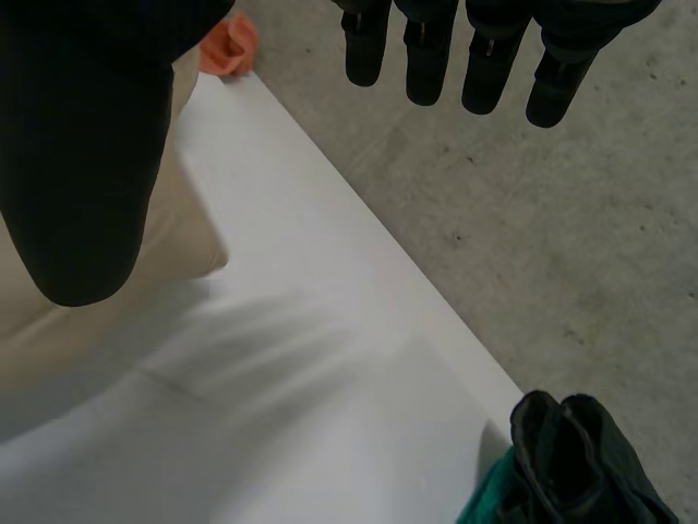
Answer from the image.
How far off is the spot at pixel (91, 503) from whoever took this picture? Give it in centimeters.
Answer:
~16.3 centimeters
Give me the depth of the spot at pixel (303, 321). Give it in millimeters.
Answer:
~343 millimeters
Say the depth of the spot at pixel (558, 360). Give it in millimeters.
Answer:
~601 millimeters
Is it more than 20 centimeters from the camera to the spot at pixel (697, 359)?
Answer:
yes
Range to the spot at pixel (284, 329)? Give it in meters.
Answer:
~0.319 meters
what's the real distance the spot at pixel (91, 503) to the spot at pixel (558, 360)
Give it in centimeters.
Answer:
~59.4 centimeters
